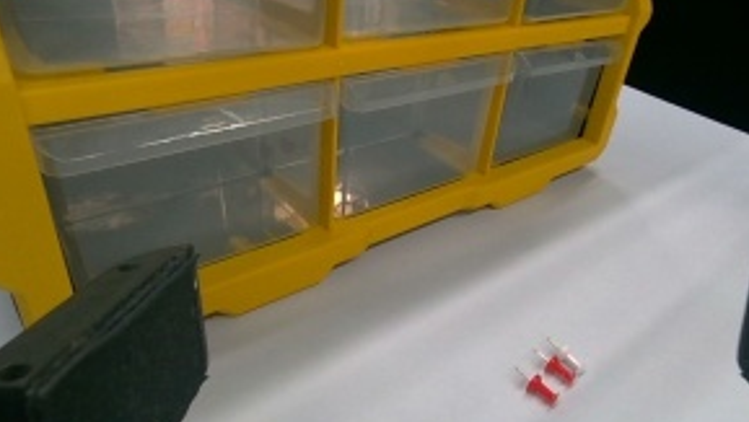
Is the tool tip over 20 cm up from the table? No.
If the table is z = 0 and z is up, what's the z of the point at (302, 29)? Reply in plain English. Its height is 12.9 cm.
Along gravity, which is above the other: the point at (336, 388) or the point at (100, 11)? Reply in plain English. It's the point at (100, 11).
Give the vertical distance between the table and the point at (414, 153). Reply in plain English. Its height is 5.3 cm.
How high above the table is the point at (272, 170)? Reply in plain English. Its height is 6.6 cm.
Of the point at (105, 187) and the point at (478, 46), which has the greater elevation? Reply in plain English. The point at (478, 46) is higher.
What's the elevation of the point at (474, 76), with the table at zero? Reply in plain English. It's 9.8 cm up.
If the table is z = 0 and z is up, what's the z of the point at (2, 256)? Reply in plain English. Its height is 7.0 cm.
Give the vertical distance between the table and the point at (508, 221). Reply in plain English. Its height is 0.0 cm.
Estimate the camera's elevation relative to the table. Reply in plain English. The camera is at 19.5 cm.
